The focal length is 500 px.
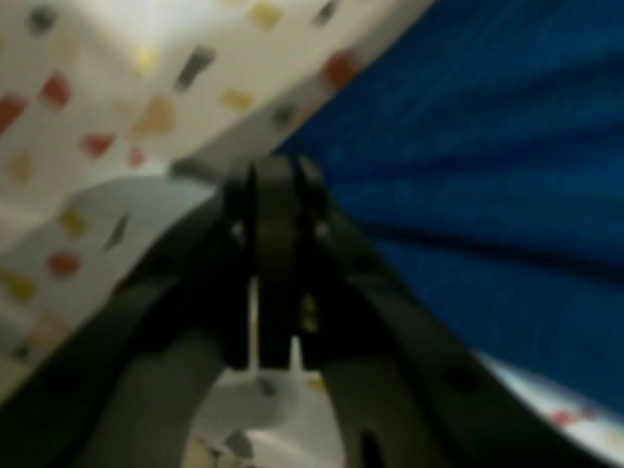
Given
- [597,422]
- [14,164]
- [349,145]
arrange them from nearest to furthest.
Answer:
[14,164], [349,145], [597,422]

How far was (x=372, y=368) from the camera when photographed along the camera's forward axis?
0.078 meters

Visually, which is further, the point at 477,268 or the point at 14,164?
the point at 477,268

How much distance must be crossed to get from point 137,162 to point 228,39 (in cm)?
5.1

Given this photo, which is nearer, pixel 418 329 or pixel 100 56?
pixel 418 329

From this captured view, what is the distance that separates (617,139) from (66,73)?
0.196 meters

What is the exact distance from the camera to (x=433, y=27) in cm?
18.0

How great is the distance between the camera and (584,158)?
0.194 m

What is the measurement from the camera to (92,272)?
154mm

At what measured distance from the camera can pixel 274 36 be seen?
16.8 centimetres

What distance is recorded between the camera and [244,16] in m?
0.164

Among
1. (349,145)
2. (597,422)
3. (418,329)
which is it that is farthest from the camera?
(597,422)

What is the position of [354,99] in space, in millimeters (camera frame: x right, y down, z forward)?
(15, -47, 175)

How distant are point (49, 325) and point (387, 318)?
0.113 metres

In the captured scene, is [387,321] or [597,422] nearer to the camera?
[387,321]

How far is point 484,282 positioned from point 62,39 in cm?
16.7

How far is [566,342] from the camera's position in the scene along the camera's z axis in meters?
0.196

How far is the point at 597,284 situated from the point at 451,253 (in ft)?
0.190

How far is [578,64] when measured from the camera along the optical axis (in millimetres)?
188

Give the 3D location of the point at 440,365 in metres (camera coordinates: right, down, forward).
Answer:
(0.017, 0.017, 0.068)

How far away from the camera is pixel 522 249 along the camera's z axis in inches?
7.60

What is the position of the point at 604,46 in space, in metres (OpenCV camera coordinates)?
(0.107, -0.069, 0.190)

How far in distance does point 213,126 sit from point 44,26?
5.9 cm
